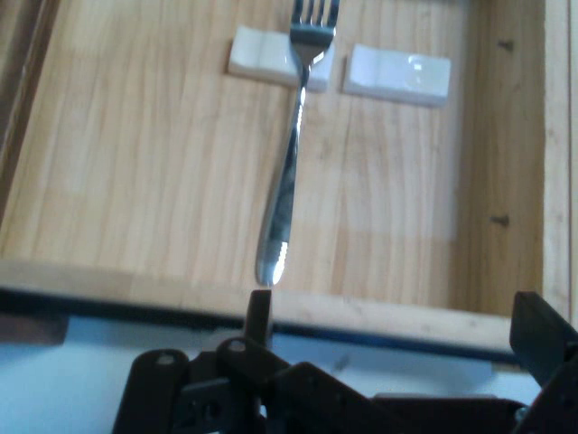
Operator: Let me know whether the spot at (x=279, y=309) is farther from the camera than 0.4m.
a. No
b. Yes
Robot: a.
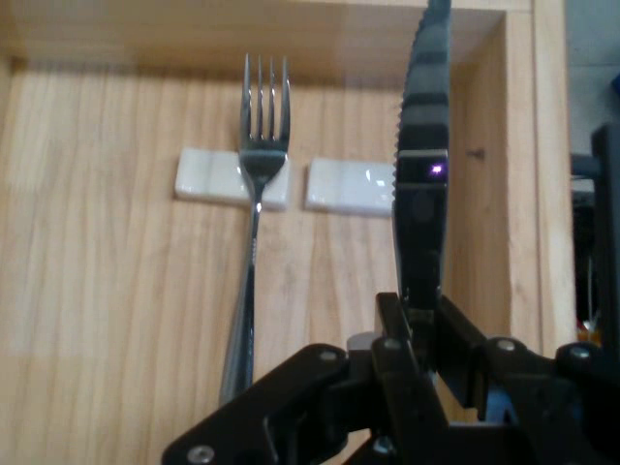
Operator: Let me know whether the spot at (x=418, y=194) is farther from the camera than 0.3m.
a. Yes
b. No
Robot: b.
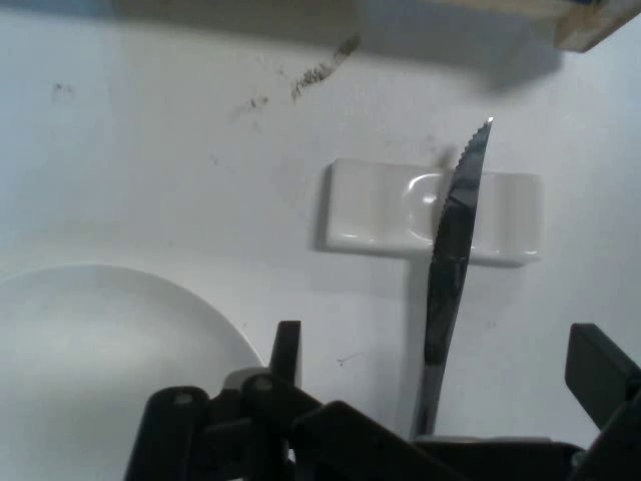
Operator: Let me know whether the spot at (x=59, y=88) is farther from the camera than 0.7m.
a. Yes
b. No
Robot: b.
